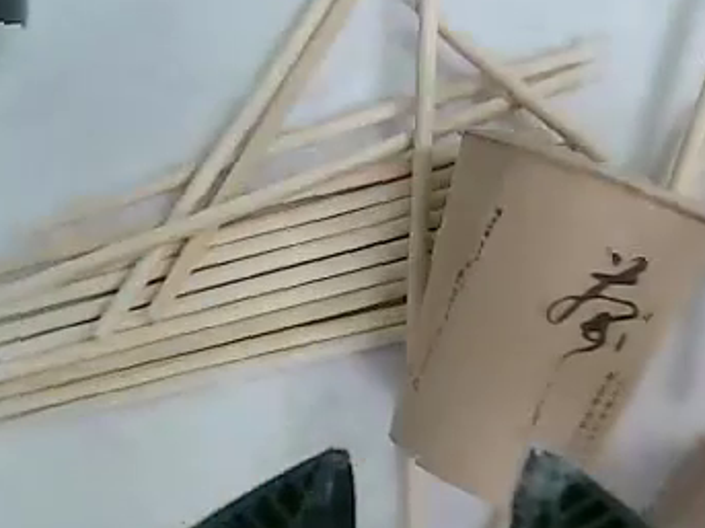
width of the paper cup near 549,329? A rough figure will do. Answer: 5 cm.
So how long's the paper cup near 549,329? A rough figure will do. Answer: 8 cm.
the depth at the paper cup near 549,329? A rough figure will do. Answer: 21 cm.
